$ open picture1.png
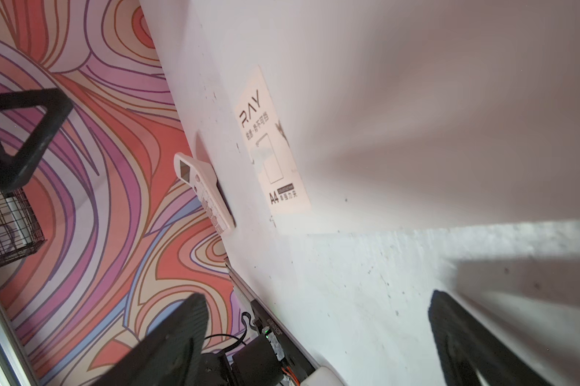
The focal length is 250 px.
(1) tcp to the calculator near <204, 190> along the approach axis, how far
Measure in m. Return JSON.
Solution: {"estimate_m": 0.27}
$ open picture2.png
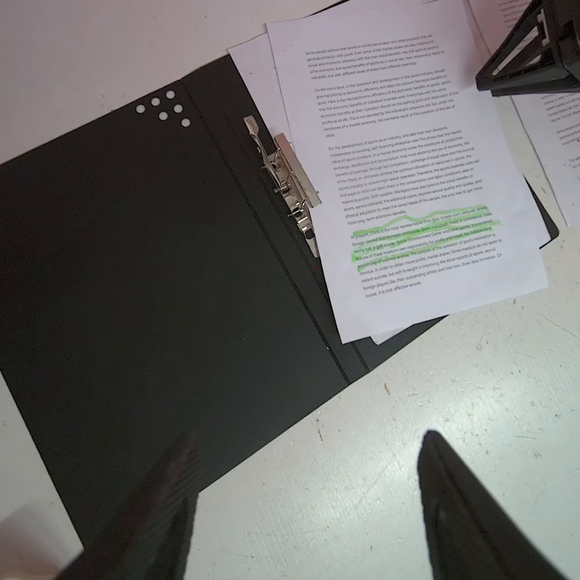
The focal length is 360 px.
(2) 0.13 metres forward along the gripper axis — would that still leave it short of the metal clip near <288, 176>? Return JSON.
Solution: {"estimate": true}
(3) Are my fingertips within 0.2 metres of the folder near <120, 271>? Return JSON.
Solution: {"estimate": false}
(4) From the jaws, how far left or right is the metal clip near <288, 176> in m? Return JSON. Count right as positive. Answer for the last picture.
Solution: {"right_m": -0.01}
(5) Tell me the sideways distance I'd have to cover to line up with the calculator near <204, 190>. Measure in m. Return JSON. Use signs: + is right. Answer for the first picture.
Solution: {"right_m": -0.17}
